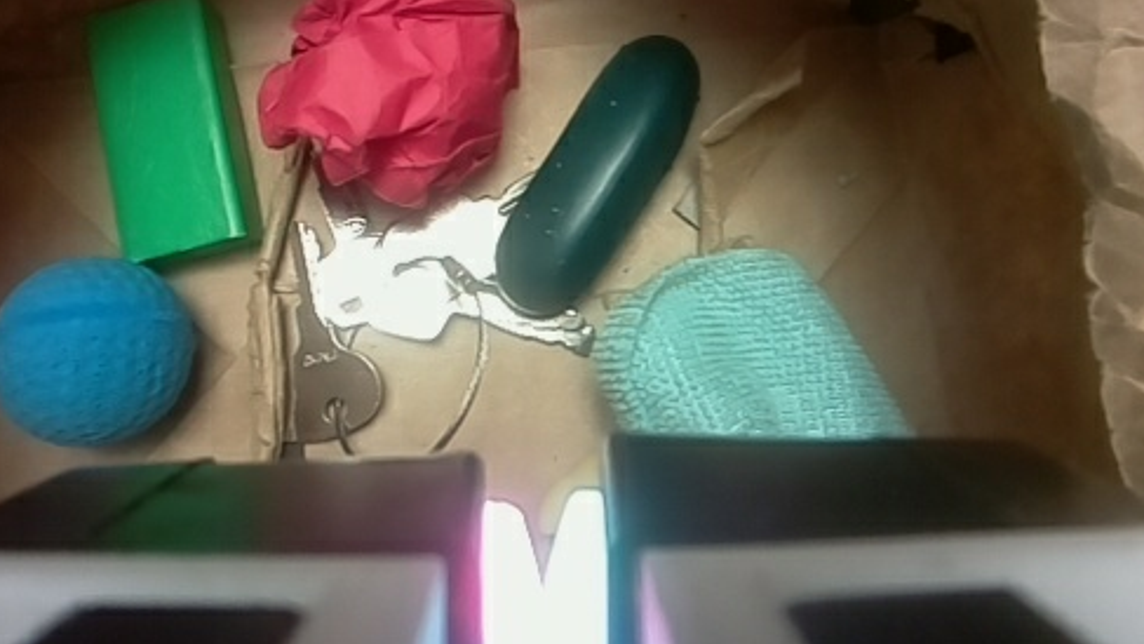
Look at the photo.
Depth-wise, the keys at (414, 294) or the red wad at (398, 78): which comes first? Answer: The red wad
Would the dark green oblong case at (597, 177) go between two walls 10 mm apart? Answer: No
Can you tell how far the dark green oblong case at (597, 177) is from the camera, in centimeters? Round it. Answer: 17 cm
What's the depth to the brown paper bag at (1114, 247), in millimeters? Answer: 86 mm
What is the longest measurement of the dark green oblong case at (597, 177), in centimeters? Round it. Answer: 7 cm
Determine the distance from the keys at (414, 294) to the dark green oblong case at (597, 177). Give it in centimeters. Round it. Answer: 5 cm
